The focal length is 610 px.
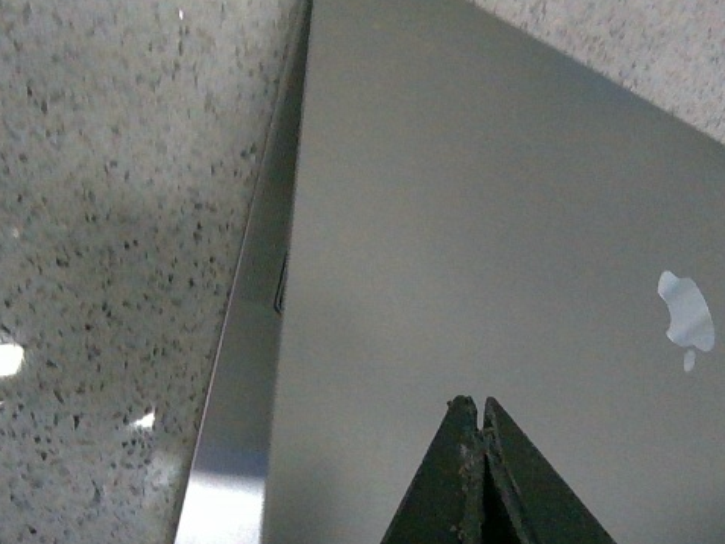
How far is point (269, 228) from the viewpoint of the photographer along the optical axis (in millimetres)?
185

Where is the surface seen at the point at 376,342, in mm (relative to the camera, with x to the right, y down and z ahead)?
(3, 17, 148)

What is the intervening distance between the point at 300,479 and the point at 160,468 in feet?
0.215

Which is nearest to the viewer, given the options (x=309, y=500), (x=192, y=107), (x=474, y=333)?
(x=309, y=500)

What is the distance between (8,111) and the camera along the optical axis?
163 millimetres

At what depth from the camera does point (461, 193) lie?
0.588ft

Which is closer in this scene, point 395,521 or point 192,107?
point 395,521

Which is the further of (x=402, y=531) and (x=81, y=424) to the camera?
(x=81, y=424)

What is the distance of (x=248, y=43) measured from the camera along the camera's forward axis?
0.623 feet

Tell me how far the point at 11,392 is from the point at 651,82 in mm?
270

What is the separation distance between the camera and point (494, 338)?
16.1 centimetres

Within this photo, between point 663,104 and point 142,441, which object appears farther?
point 663,104

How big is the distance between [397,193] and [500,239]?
3.4 cm

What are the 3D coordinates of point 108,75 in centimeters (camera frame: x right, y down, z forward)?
(-6.9, -5.3, 17.3)

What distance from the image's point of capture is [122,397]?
0.170m

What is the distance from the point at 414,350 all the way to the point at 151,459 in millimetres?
82

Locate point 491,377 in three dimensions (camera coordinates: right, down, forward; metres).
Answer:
(0.034, 0.028, 0.156)

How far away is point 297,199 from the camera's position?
157 mm

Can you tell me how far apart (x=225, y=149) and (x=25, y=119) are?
2.01 inches

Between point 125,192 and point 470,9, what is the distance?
0.133 meters

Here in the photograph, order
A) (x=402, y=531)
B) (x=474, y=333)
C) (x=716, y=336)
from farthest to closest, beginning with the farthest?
1. (x=716, y=336)
2. (x=474, y=333)
3. (x=402, y=531)

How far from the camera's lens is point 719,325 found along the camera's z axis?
0.229 metres

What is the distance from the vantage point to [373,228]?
162mm
